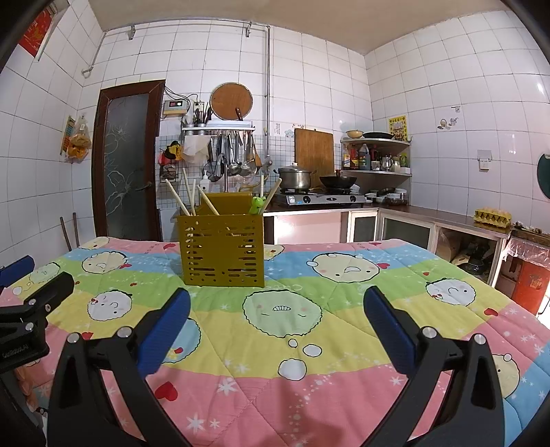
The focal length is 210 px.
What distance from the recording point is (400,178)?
1883mm

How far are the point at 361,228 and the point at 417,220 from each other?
1.512ft

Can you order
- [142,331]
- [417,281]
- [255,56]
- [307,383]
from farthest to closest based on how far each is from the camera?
[255,56] > [417,281] > [307,383] > [142,331]

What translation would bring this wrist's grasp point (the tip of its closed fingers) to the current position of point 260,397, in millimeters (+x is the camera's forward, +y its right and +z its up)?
(15, -15, -117)

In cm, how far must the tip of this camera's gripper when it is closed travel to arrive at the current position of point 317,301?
20.4

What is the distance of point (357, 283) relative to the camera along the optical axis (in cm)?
34.6

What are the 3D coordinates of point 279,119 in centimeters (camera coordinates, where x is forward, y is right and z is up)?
(174.6, 3.4, 96.2)

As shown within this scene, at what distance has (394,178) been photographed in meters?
1.96

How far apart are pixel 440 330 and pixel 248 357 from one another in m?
0.24

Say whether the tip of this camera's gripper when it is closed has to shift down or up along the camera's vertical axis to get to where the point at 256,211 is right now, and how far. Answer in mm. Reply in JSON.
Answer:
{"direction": "up", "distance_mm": 60}

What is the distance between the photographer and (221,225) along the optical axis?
0.34 meters

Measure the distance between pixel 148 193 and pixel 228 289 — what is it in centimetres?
152.5

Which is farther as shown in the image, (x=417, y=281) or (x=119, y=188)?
(x=119, y=188)

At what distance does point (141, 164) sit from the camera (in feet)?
4.65

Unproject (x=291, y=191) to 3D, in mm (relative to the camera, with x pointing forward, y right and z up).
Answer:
(1513, 114, 250)

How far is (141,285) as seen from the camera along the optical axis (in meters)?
0.33

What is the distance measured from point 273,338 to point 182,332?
115mm

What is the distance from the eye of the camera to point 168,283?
35.1 centimetres

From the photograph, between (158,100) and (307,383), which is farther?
(158,100)

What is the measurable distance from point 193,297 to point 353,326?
248 millimetres

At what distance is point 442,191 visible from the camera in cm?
145.4

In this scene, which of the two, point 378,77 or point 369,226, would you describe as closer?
point 369,226

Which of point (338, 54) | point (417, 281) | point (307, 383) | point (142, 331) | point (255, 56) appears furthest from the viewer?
point (338, 54)

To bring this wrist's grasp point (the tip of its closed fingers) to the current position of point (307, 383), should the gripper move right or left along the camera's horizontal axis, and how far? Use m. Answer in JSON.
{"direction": "right", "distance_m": 0.029}

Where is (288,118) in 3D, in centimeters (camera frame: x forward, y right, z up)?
(177.5, 11.7, 98.3)

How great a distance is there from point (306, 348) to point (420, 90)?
7.783 ft

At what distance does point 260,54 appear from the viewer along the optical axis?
5.057 ft
